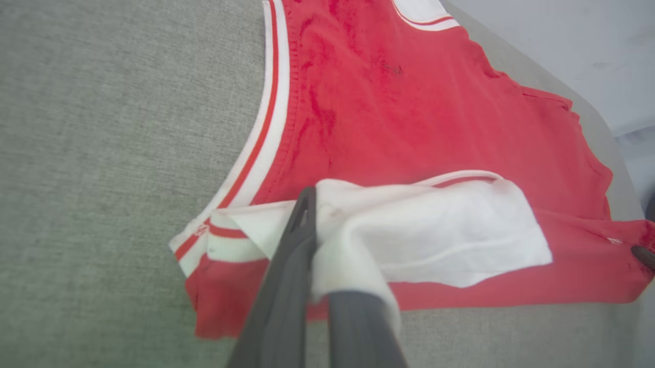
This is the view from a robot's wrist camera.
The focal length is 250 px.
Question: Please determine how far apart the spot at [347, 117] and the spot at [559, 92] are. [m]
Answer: About 0.396 meters.

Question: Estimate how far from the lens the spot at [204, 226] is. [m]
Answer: About 0.113 meters.

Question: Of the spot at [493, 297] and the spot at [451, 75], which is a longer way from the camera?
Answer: The spot at [451, 75].

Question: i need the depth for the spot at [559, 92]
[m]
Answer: About 0.359 meters.

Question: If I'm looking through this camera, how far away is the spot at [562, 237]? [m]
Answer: About 0.231 meters.

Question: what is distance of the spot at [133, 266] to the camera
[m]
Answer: About 0.101 meters.

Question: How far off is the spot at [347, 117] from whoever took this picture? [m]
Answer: About 0.161 meters.

